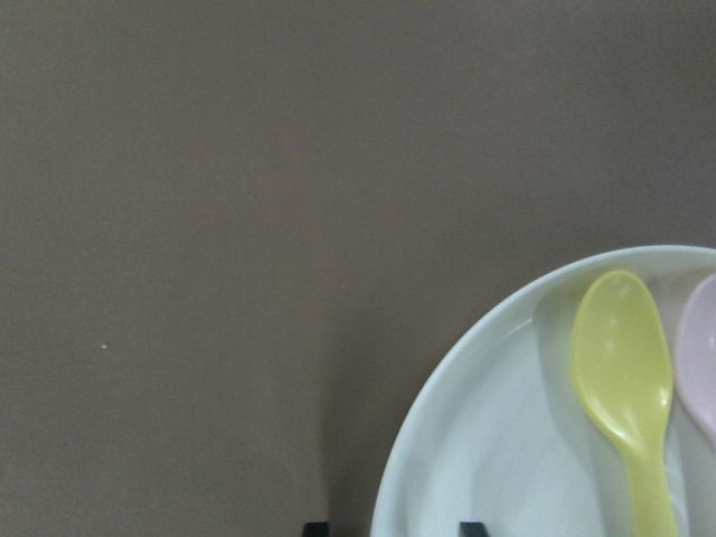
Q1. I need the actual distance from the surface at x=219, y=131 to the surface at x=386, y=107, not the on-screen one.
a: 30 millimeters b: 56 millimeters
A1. b

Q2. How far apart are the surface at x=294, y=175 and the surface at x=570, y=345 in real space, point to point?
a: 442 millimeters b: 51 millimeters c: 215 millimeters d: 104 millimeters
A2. d

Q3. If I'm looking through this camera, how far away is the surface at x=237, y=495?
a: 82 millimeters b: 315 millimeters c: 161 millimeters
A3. c

